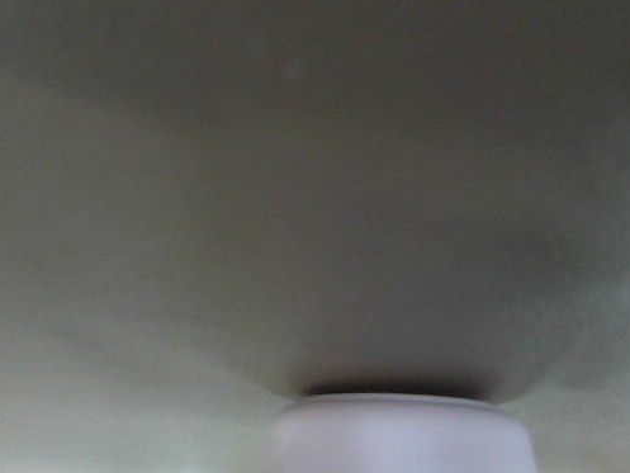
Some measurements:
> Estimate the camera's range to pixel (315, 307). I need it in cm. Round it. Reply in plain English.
Depth: 9 cm.
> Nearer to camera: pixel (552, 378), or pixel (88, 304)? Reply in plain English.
Pixel (88, 304), by the look of it.
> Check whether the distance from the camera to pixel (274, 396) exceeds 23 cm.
no
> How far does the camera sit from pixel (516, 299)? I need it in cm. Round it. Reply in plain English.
About 8 cm.
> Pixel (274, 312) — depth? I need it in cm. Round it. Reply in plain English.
9 cm from the camera.
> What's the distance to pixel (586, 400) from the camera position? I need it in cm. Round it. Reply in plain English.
Close to 14 cm.
